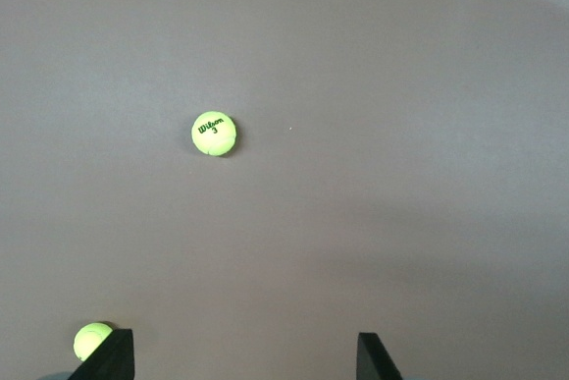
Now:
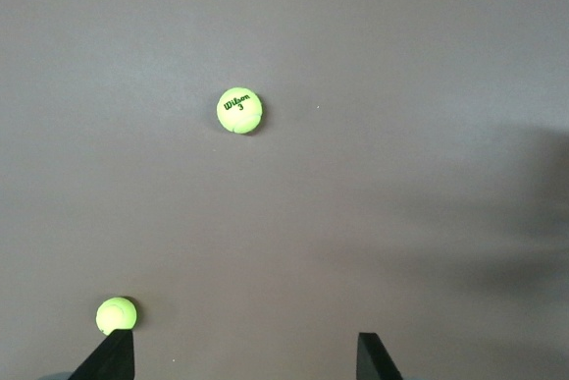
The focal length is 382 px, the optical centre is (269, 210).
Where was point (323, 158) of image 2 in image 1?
[297, 177]
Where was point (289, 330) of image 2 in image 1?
[271, 349]
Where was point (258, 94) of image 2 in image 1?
[232, 117]
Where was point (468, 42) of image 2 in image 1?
[430, 65]
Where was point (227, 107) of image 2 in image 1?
[201, 130]
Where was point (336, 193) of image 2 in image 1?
[312, 211]
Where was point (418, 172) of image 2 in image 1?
[389, 188]
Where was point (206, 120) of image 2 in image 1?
[181, 143]
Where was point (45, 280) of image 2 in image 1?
[20, 308]
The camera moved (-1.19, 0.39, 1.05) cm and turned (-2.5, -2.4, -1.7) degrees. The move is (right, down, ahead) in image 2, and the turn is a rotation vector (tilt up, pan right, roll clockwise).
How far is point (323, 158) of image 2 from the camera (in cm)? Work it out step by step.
Match in image 1: (297, 177)
Lens distortion: small
Without the rotation = (297, 177) rotated by (2.5, 2.4, 1.7) degrees = (315, 161)
Shift in x = 315 - 323 = -8 px, too small to triangulate
Depth by eye ≈ 63.0 cm
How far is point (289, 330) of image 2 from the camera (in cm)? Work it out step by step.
Match in image 1: (271, 349)
Lens distortion: small
Without the rotation = (271, 349) rotated by (2.5, 2.4, 1.7) degrees = (283, 331)
Shift in x = 283 - 289 = -6 px, too small to triangulate
Depth by eye ≈ 69.5 cm
